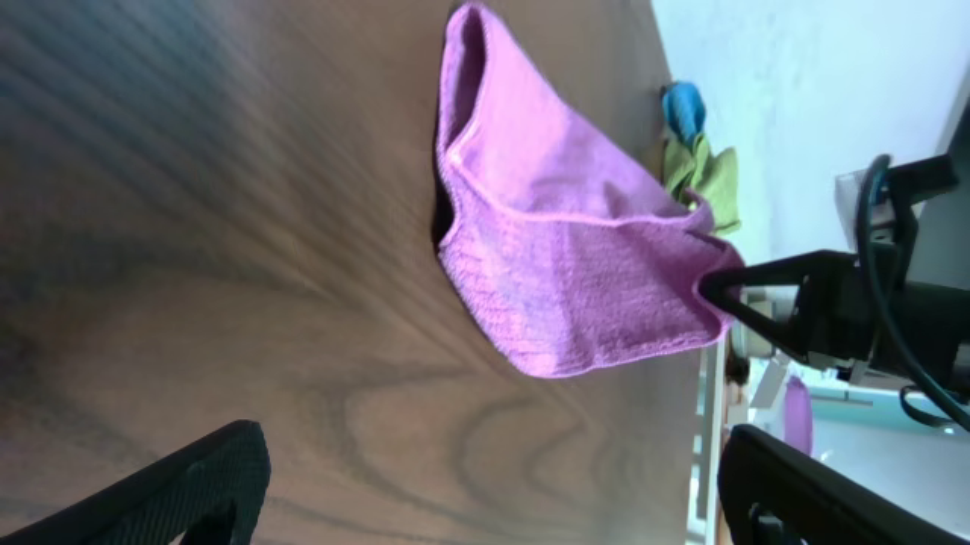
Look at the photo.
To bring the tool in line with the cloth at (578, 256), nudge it right.
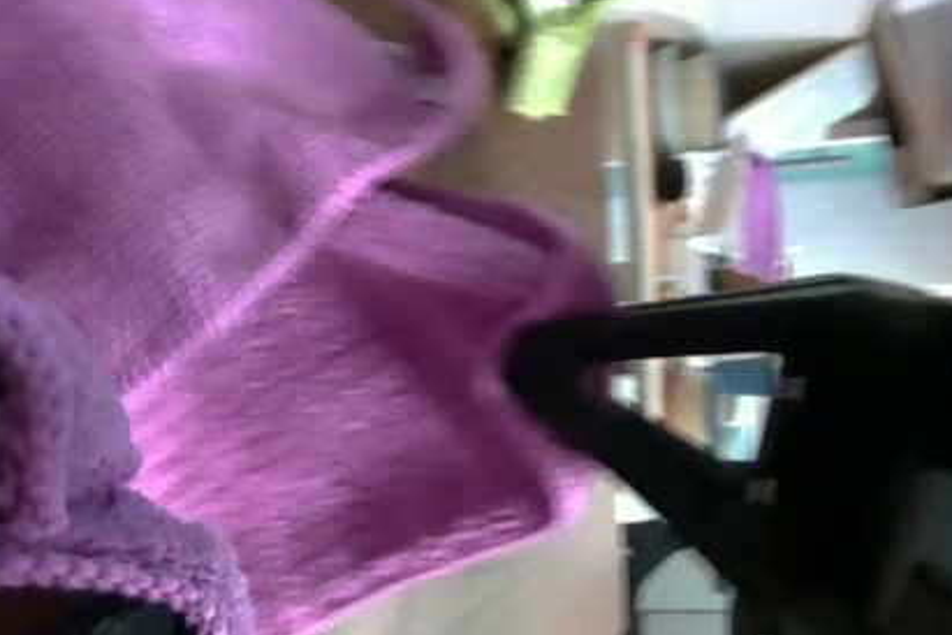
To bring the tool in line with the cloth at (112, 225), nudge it left.
